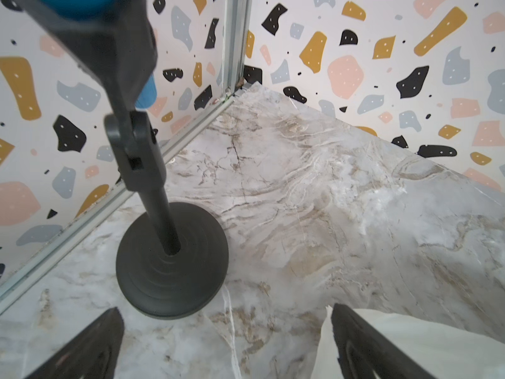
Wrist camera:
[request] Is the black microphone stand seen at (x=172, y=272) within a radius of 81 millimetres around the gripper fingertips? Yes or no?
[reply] No
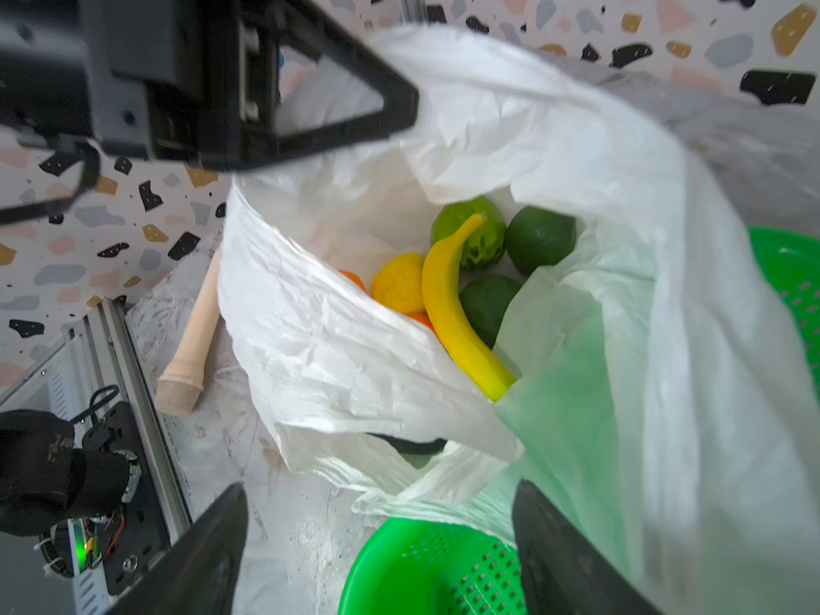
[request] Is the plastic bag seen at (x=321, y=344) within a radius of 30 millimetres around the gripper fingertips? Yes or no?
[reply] No
